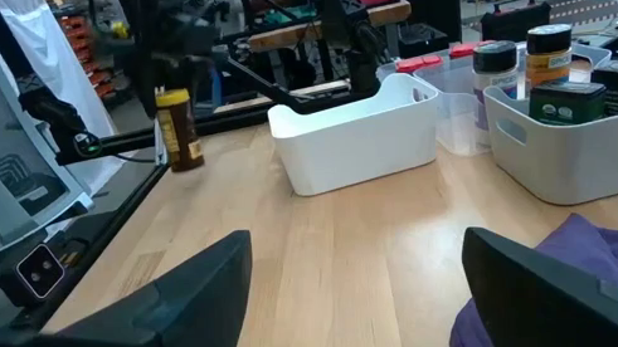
Does the surface at (385, 81) appear deeper in the image than the surface at (478, 59)? Answer yes or no. Yes.
Compute the depth of the surface at (77, 308) in camera coordinates. In cm, please. Use a full sentence. The picture puts the surface at (77, 308) at a depth of 40.1 centimetres.
By what amount is the surface at (113, 287) deeper than the surface at (497, 249) in cm? Use a full sentence. The additional distance from the camera to the surface at (113, 287), beyond the surface at (497, 249), is 33.2 centimetres.
For this image, is the camera closer to the surface at (184, 277) or not, when compared with the surface at (102, 258)? Answer yes or no. Yes.
The surface at (478, 59) to the surface at (102, 258), how far in cm? Use a full sentence. The Euclidean distance from the surface at (478, 59) to the surface at (102, 258) measures 49.3 centimetres.
I need the actual distance from the surface at (184, 277) to the surface at (113, 287), not the on-screen one. In cm, please. Use a full sentence. Going straight from the surface at (184, 277) to the surface at (113, 287) covers 39.7 centimetres.
